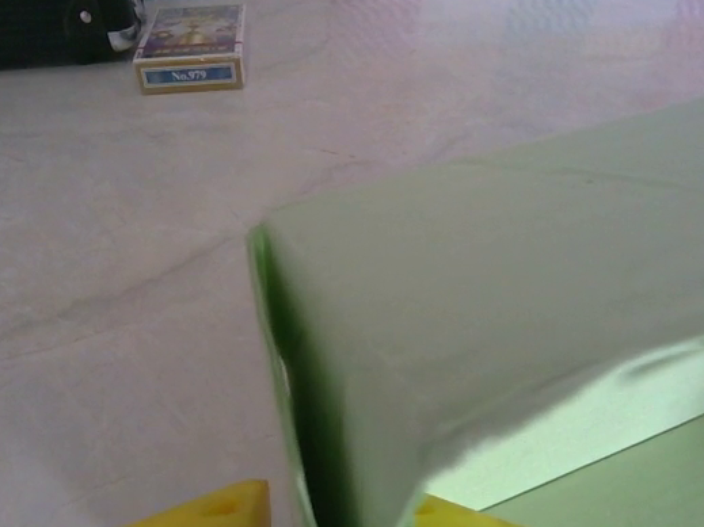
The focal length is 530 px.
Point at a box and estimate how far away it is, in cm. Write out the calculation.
Location: (189, 50)
Edges: (135, 51), (241, 48)
Span in the image = sqrt((241 - 135)^2 + (51 - 48)^2) = 106 px
True span ≈ 6.0 cm
Distance = focal length * true span / span in the image = 530 * 6.0 / 106 = 30.0 cm
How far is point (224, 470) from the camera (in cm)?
14.4
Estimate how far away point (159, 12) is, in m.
0.340
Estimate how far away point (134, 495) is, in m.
0.140
